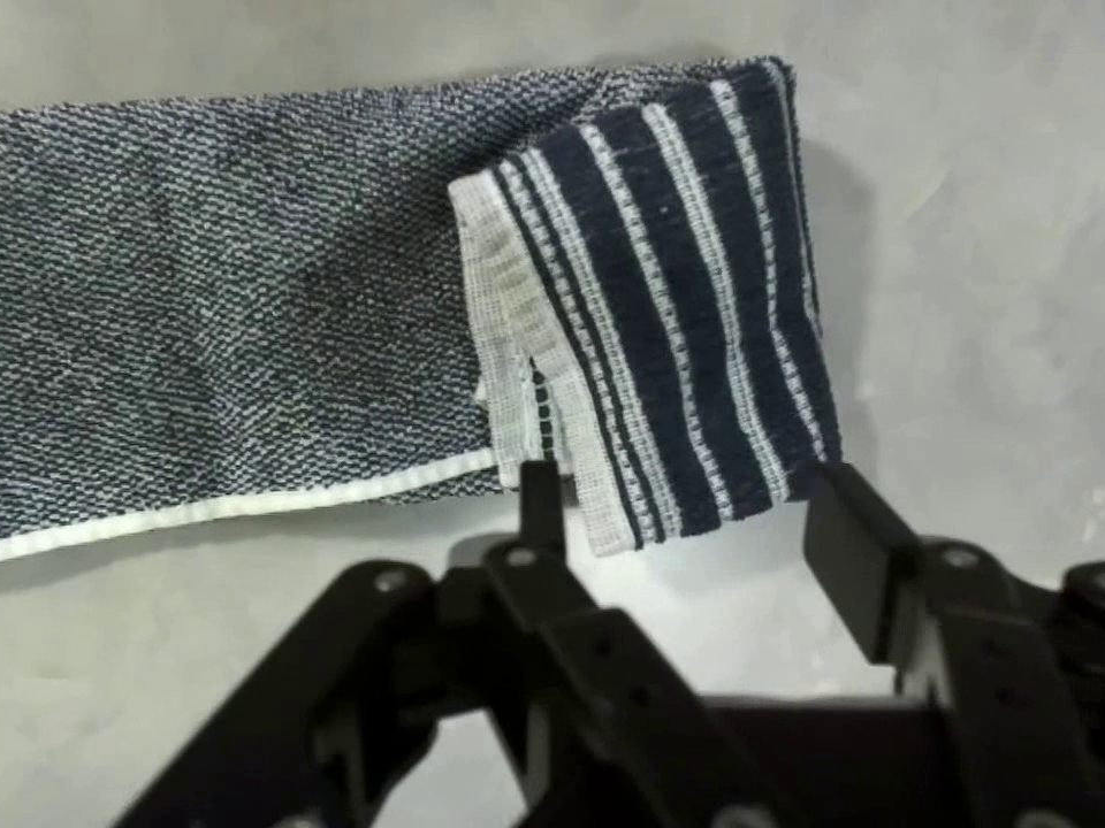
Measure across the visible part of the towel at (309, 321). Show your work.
Physical size ≈ 13.7 cm
Edge pixels: (297, 94), (320, 506)
Apparent size = sqrt((320 - 297)^2 + (506 - 94)^2) = 413 px
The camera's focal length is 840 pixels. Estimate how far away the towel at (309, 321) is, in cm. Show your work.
Distance from the camera = focal length * physical size / apparent size = 840 * 13.7 / 413 = 27.9 cm
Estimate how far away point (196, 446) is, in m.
0.291
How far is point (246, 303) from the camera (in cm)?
28.2
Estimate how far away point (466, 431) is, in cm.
29.4
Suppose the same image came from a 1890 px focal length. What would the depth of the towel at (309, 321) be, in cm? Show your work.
Distance from the camera = focal length * physical size / apparent size = 1890 * 13.7 / 413 = 62.7 cm
